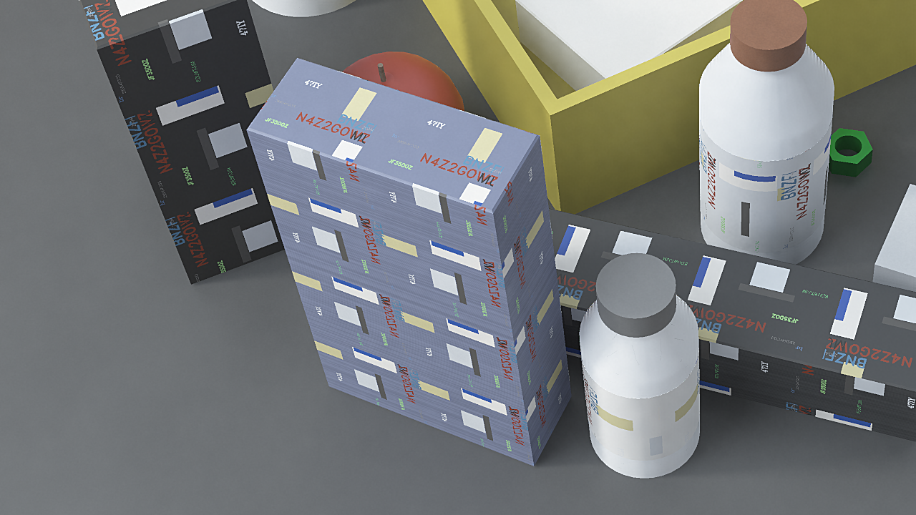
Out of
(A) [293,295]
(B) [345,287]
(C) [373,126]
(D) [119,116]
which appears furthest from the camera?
(D) [119,116]

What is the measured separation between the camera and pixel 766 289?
773mm

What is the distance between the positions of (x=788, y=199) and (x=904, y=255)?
53 millimetres

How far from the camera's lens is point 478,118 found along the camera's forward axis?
26.08 inches

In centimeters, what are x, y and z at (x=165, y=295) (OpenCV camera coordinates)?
(-13.5, 1.8, 85.6)

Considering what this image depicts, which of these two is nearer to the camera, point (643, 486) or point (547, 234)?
point (547, 234)

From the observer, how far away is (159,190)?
2.627ft

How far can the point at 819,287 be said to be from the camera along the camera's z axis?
770mm

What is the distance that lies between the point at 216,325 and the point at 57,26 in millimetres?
217

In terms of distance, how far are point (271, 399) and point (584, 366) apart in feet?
0.516

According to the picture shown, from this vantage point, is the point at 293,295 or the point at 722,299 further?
the point at 293,295

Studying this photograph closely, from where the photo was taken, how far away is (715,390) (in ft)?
2.598

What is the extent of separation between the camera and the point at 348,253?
2.331 feet

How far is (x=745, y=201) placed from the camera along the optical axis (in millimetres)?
787

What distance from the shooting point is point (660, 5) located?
880 millimetres

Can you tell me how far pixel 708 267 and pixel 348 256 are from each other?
0.536 feet

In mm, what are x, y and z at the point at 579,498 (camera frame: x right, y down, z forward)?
(50, 100, 771)
